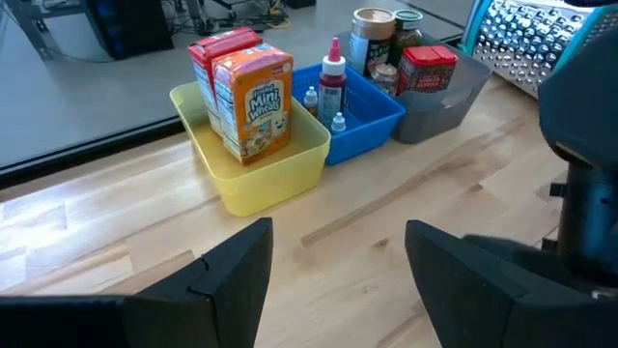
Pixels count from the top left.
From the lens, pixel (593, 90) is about 14.5 cm away.
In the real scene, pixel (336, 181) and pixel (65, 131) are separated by 197.8 cm, point to point.
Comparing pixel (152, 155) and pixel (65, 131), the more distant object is pixel (65, 131).
